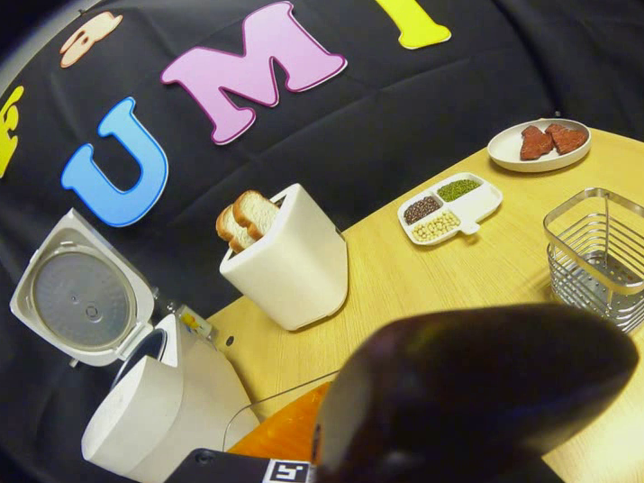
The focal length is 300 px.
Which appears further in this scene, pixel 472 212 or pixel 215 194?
pixel 215 194

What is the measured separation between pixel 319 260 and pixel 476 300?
0.215m

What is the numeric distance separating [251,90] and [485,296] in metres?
0.621

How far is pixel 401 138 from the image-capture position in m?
0.615

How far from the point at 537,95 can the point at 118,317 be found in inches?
45.64

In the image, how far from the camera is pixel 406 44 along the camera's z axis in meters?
0.504

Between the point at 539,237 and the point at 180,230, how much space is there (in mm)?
748

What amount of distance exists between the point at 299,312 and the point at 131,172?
0.583 m

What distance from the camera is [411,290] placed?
1.148 ft

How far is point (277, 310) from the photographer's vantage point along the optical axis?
411mm

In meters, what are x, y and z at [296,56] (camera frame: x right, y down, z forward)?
(-0.070, -0.463, 0.513)

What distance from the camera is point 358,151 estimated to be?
24.62 inches

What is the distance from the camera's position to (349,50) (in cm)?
51.1

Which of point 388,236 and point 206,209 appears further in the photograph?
point 206,209

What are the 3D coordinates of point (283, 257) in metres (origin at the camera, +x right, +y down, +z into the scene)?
(-0.050, 0.022, 0.365)

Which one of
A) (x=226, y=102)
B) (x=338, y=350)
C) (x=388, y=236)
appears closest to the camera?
(x=338, y=350)

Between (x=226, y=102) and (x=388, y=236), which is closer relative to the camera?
(x=388, y=236)

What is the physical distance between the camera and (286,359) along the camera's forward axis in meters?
0.397

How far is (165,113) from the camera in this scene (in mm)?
545

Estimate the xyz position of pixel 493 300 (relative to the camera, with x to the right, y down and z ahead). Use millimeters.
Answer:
(175, 68, 253)

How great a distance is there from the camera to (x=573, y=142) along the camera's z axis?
30.8 centimetres

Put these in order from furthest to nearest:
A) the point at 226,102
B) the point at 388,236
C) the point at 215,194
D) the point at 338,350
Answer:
1. the point at 215,194
2. the point at 226,102
3. the point at 388,236
4. the point at 338,350

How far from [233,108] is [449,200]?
1.641ft
